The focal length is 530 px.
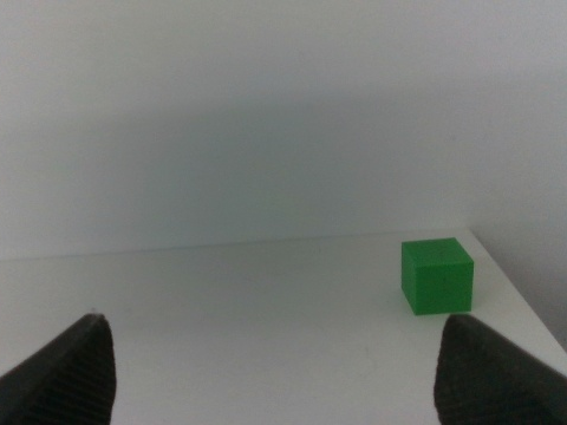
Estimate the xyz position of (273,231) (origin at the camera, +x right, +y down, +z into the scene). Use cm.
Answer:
(-1.3, 2.5, 67.2)

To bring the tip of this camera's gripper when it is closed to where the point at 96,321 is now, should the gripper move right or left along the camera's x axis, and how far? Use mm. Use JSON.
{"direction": "left", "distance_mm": 36}

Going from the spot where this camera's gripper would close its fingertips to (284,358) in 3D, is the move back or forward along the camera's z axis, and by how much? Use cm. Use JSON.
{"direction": "forward", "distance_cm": 32.6}

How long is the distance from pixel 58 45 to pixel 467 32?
1.453 ft

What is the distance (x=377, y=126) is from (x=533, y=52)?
178 mm

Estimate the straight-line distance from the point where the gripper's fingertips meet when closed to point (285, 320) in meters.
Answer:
0.385

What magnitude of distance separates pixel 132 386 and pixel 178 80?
339 mm

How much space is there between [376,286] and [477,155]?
213 millimetres

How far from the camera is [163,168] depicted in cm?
63.5

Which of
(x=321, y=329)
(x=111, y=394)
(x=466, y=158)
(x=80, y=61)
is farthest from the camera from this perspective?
(x=466, y=158)

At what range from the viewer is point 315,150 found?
0.635 meters

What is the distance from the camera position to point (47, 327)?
503mm

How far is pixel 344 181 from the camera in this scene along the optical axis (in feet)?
2.134

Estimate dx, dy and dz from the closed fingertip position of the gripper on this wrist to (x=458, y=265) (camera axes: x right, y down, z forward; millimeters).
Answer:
(152, 14, 354)

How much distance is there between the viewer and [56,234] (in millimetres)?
659

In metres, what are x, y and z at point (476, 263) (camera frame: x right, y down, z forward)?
(0.199, 0.053, 0.569)

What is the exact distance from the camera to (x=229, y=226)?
667 millimetres

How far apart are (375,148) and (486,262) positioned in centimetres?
17.6

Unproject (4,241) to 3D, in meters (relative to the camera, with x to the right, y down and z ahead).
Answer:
(-0.355, 0.037, 0.660)

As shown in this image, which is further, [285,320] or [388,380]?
[285,320]

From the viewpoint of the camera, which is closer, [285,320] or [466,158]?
[285,320]

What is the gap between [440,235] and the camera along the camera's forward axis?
0.657 metres

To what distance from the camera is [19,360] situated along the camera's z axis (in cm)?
45.4

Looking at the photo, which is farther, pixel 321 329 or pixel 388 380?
pixel 321 329

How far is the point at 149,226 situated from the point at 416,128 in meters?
0.342

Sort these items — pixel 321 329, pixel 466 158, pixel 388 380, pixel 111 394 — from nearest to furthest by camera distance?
pixel 111 394, pixel 388 380, pixel 321 329, pixel 466 158

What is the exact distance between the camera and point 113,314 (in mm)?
521
